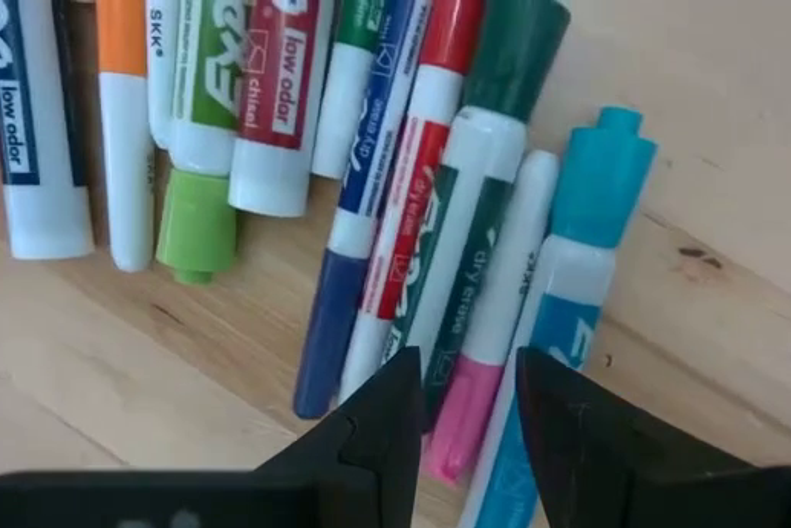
If a cloth were dragged sideways across the view toward the right, which would be the final one it met, the pink-capped marker @ 452,452 or the green marker @ 196,239? the pink-capped marker
Pick the item nearer the photo's left edge: the pink-capped marker @ 452,452 or the green marker @ 196,239? the green marker
